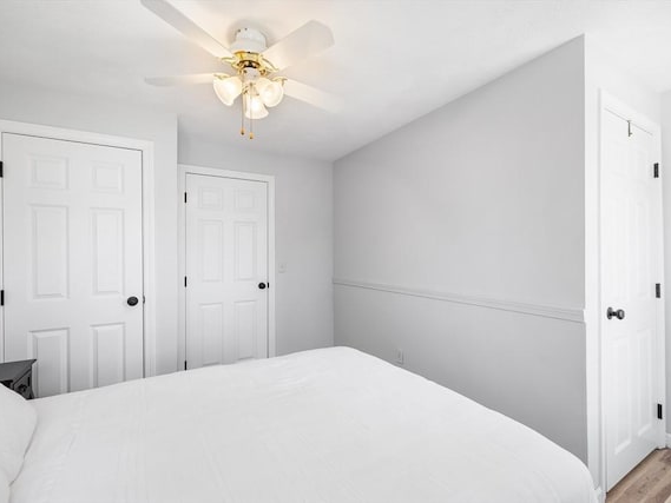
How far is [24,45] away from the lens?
183cm

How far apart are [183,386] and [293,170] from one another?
8.85 ft

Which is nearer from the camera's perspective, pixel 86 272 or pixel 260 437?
pixel 260 437

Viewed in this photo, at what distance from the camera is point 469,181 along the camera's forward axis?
2.29 meters

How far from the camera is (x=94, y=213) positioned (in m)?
2.47

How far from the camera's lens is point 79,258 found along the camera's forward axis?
244 cm

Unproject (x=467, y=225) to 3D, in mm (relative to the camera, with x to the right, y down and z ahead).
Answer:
(912, -179, 2306)

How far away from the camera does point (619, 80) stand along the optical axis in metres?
1.91

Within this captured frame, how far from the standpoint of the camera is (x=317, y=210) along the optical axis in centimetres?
395

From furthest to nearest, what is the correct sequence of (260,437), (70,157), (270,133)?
(270,133) → (70,157) → (260,437)

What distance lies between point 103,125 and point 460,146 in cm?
255

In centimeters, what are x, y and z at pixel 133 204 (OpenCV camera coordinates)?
(-151, -35, 258)

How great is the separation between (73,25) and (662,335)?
3.85m

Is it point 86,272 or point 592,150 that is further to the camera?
point 86,272

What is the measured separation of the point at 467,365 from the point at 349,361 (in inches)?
36.6

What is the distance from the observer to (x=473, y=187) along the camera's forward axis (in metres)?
2.26

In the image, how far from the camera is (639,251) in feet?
6.75

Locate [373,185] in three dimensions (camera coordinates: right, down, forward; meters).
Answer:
(0.37, -0.65, 3.31)

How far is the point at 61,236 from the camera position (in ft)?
7.82

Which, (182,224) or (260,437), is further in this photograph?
(182,224)

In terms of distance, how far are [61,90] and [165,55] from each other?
39.3 inches

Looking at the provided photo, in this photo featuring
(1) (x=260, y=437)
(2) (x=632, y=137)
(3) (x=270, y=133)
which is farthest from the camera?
(3) (x=270, y=133)

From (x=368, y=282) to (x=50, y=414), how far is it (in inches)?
99.1
